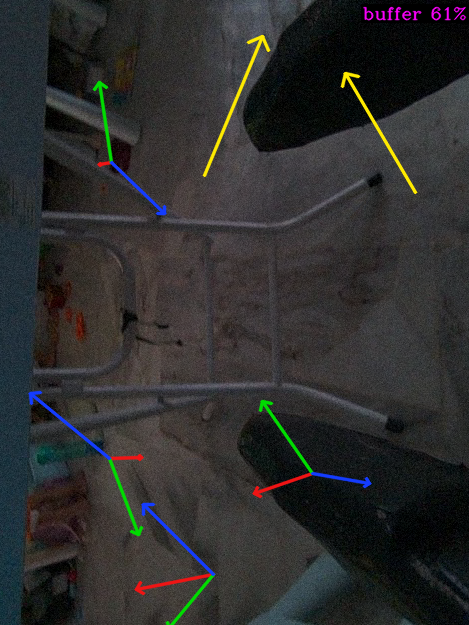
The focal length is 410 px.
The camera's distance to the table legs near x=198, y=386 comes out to 77.8 centimeters.
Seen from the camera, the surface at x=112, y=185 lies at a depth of 65.0 centimeters.
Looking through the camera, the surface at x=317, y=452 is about 7.5 centimeters away.
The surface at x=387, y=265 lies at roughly 81.8 centimeters from the camera.
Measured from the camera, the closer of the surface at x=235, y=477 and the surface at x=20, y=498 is the surface at x=20, y=498.
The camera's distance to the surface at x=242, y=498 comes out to 108.0 centimeters.
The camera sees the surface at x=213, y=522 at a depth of 116.6 centimeters.
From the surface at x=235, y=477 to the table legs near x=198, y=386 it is 45.1 centimeters.
